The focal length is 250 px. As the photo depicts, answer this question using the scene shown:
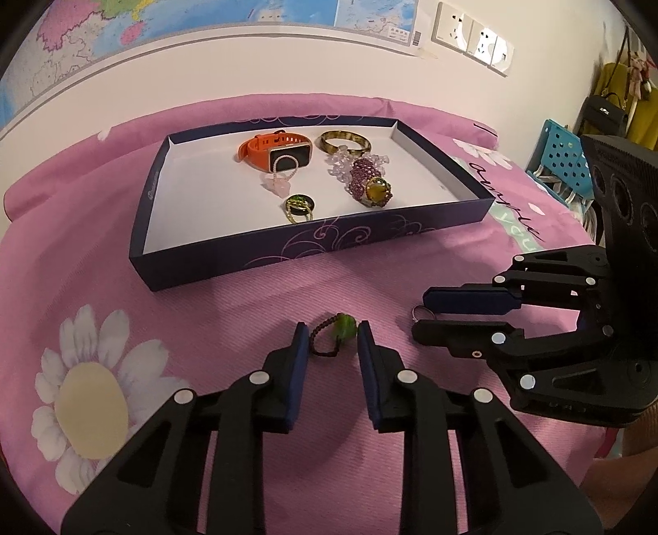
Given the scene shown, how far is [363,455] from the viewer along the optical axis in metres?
0.092

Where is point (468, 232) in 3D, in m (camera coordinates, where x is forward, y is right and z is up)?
(0.208, 0.126, 0.030)

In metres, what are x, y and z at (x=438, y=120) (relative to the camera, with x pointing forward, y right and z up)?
(0.392, 0.202, 0.274)

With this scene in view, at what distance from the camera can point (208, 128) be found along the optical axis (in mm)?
222

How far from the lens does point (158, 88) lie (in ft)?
0.695

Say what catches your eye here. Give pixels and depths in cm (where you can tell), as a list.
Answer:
- pink cloth [230,312]: 13.0 cm
- black ring [299,205]
- dark shallow box [312,243]: 15.4 cm
- yellow stone [370,187]: 20.3 cm
- pale pink bead ring [280,181]
- green bead ring [339,331]

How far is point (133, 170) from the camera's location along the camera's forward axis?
197mm

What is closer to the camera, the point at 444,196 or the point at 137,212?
the point at 137,212

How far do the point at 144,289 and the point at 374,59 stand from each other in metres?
0.416

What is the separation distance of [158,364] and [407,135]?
0.351 m

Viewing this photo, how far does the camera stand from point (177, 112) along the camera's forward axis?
0.241 m

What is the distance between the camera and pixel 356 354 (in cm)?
12.6

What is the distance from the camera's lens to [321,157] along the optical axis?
249 millimetres

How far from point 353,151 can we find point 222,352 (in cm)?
22.8

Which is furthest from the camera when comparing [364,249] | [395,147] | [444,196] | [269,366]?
[395,147]

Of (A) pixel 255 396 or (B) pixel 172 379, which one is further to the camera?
(B) pixel 172 379

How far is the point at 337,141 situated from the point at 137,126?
27.1cm

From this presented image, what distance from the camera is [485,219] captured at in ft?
0.751
